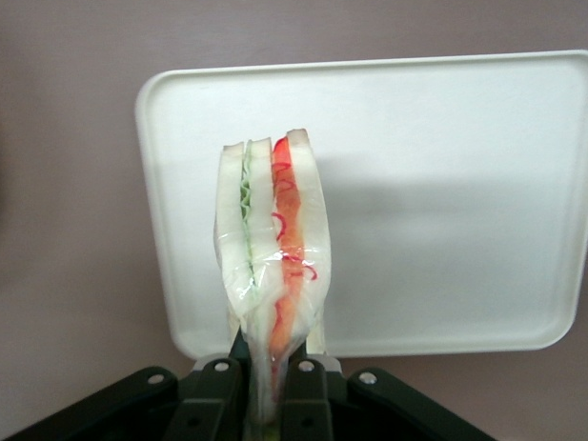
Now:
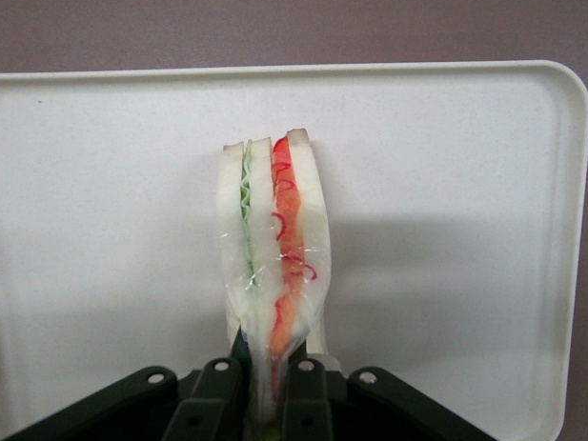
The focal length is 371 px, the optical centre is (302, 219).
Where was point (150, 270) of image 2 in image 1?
hidden
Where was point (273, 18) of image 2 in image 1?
[373, 22]
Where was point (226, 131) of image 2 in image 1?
[335, 108]
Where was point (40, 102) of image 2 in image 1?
[203, 88]
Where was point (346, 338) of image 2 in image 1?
[415, 260]
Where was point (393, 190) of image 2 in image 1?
[455, 151]
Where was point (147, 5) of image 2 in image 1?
[280, 14]
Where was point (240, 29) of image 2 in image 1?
[348, 30]
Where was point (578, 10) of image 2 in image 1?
out of view
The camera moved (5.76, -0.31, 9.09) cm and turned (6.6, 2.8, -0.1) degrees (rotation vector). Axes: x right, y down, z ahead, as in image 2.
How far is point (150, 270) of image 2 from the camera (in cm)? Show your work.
Match in image 1: hidden, so can't triangulate
Depth by eye ≈ 23.3 cm
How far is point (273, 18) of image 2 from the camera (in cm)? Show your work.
Match in image 1: (373, 22)
Lens distortion: small
Without the rotation = (373, 22) rotated by (-6.6, -2.8, 0.1) degrees = (351, 75)
Shift in x = 351 − 273 = 78 px
Pixels from centre = 351 − 302 = 49 px
Depth = (focal length × move right − pixels from centre × move ahead) / shift = (371 × 5.76 − 49 × 9.09) / 78 = (2136.96 − 445.41) / 78 = 1691.55 / 78 = 21.7 cm
